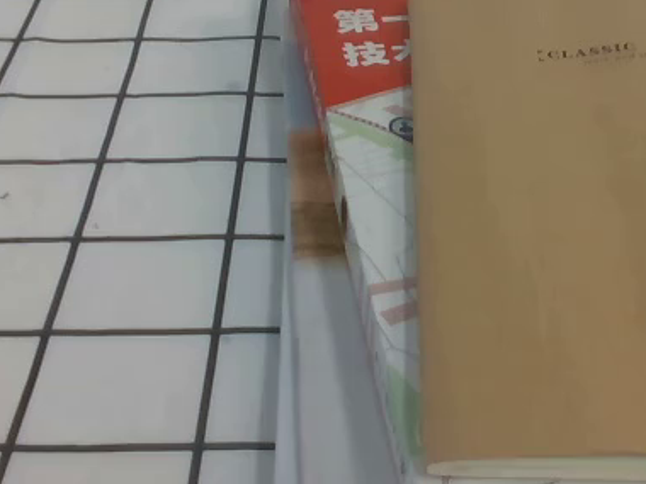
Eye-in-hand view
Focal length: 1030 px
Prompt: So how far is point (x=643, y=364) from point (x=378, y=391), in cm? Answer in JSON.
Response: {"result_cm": 6.5}

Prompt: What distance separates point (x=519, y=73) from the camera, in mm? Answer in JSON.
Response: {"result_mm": 321}

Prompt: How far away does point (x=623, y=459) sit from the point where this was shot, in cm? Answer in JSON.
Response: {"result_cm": 21.4}

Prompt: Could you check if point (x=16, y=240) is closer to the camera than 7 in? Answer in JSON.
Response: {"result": false}

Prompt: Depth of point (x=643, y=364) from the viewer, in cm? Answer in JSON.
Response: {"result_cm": 23.1}

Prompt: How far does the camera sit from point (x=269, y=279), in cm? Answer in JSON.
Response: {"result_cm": 31.1}

